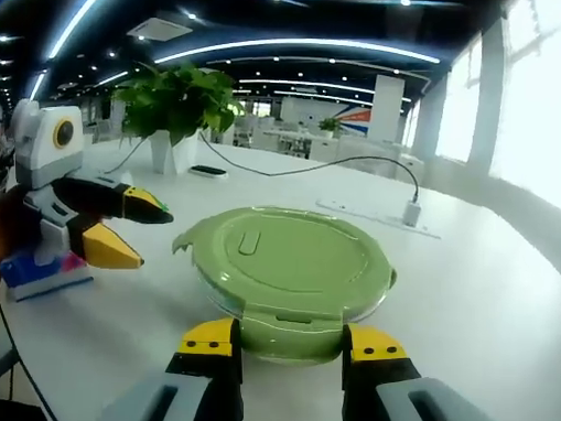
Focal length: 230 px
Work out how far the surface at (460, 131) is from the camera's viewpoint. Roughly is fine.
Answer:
about 2.40 m
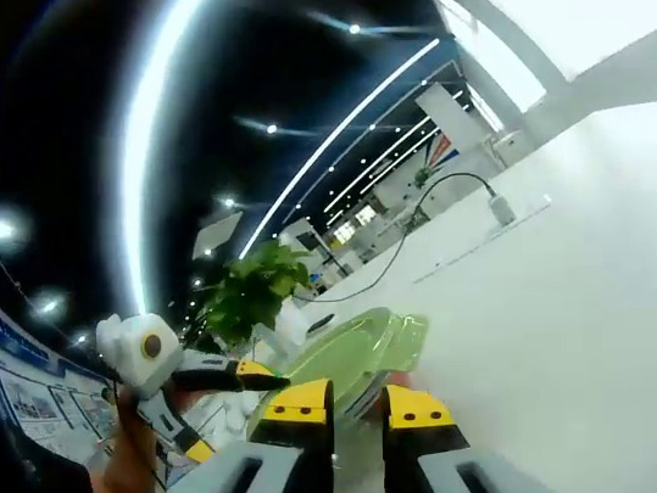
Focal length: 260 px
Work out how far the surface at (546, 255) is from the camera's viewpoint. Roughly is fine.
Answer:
about 0.20 m
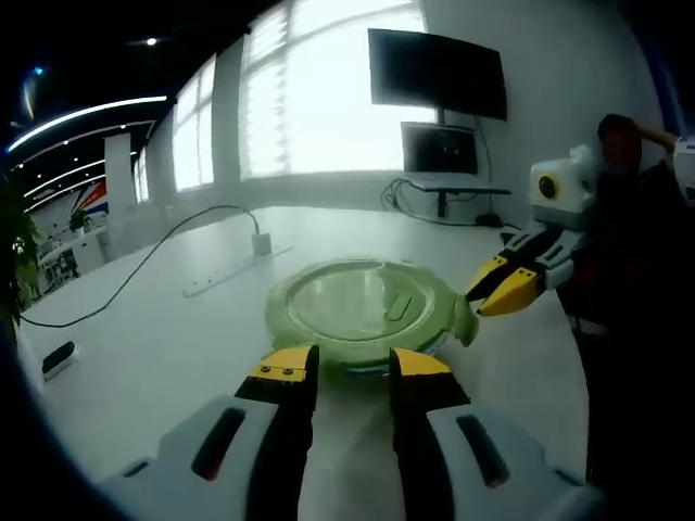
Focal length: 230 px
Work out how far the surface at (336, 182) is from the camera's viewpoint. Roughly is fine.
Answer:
about 1.49 m
